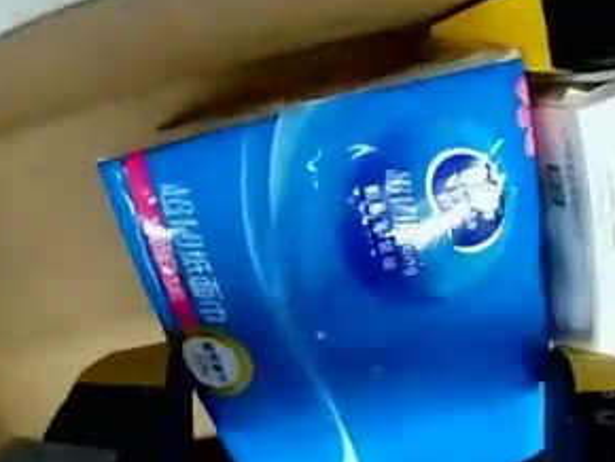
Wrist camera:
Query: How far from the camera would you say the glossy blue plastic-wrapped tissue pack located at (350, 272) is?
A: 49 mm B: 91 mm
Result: B
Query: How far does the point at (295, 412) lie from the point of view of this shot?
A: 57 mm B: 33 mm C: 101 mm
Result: C
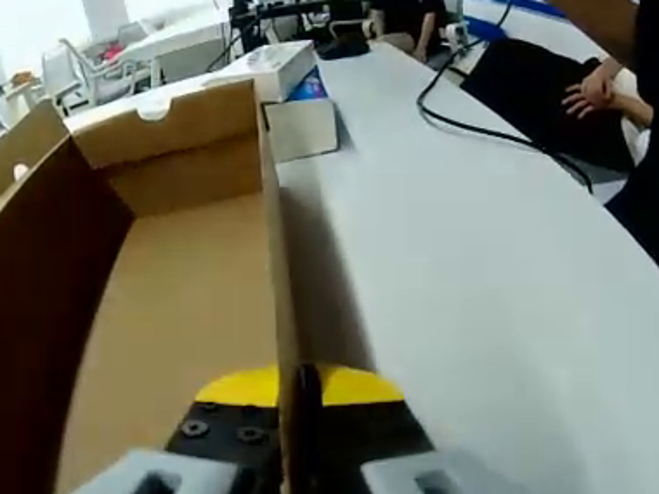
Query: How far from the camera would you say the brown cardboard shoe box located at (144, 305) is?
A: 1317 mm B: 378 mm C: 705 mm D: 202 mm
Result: D
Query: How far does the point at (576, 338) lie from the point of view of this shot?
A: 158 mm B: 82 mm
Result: A
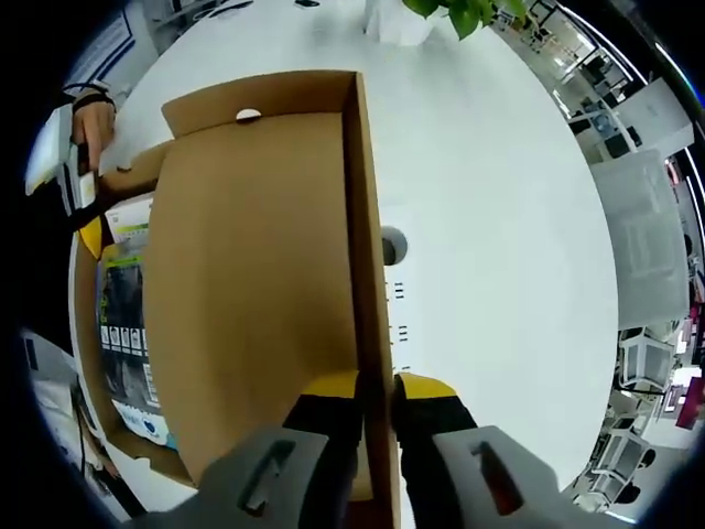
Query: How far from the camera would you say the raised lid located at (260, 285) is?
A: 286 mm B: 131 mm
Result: B
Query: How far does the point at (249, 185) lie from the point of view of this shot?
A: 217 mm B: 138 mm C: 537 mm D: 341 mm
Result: B
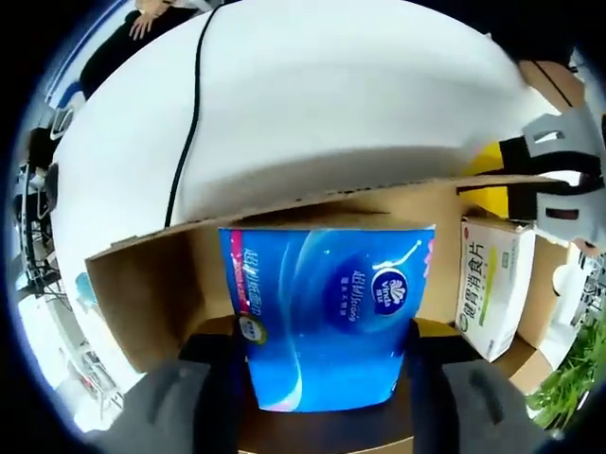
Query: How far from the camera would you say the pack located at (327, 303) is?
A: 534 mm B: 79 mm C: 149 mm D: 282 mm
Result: B
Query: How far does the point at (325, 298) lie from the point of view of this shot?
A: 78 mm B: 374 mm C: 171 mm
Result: A
